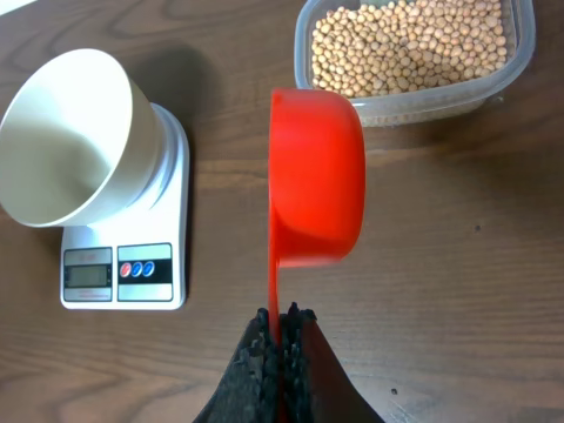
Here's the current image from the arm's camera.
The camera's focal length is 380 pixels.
1. how much deeper in the frame is point (206, 367) than point (552, 216)
I need it in cm.
6.5cm
2. Find which of point (294, 395) and point (350, 213) lies farther from the camera.
Point (350, 213)
3. Depth reading at point (129, 214)? I need it in cm.
36.8cm
4. Let me know the depth of point (362, 297). I need it in cm.
30.8cm
5. Tell me how far into the scene point (492, 356) sits, measured from the camera. I need it in cm.
26.9cm
